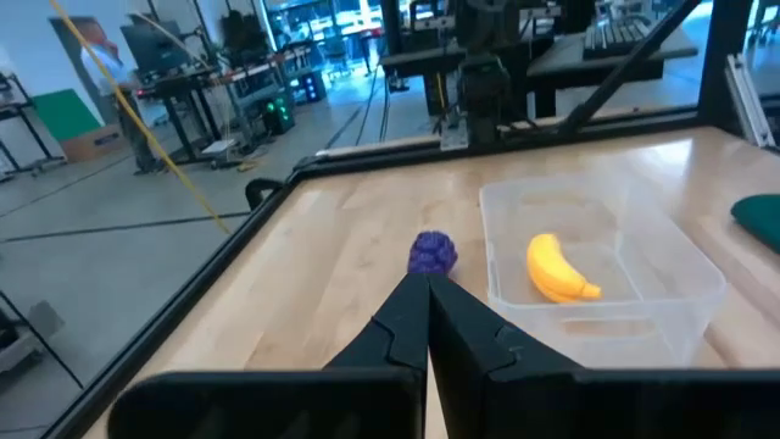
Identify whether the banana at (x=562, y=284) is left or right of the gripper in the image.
Right
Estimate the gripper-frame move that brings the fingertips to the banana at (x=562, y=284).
Right: 5.1 in / down: 4.1 in / forward: 7.6 in
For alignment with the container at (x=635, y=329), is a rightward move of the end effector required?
Yes
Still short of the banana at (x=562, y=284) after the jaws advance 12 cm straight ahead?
Yes
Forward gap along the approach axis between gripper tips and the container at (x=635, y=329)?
6.4 in
